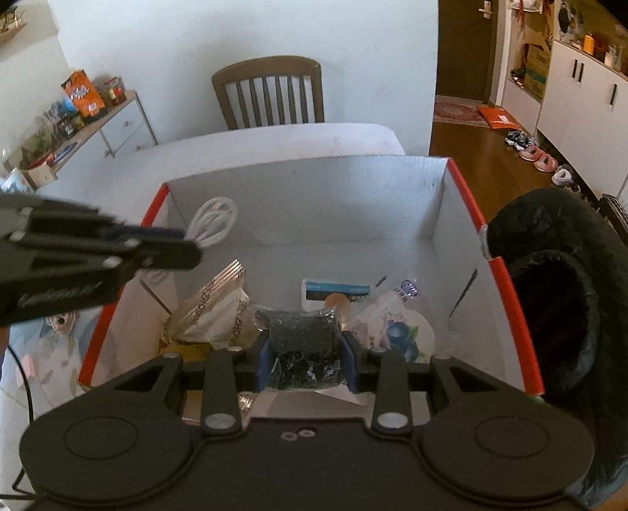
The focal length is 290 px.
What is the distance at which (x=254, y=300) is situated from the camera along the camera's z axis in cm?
29.6

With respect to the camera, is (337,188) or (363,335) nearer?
(363,335)

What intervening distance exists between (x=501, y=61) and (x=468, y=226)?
9.544 feet

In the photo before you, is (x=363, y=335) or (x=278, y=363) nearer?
(x=278, y=363)

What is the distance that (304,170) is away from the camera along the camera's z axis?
10.16 inches

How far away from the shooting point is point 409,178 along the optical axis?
25.6cm

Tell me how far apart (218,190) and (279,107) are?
99.8 centimetres

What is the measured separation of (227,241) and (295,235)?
8.2cm

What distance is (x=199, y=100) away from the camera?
1074mm

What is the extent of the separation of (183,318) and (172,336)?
0.017 m

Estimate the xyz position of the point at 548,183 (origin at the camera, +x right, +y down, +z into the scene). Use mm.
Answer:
(1677, -594, 1459)

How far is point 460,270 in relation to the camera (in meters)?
0.227

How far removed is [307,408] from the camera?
0.225 meters

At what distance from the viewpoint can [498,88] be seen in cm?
192.8

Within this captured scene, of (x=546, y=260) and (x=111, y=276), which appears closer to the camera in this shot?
(x=111, y=276)

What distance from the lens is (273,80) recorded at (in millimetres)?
995

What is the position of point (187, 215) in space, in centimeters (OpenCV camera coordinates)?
(-13.3, -5.8, 30.0)
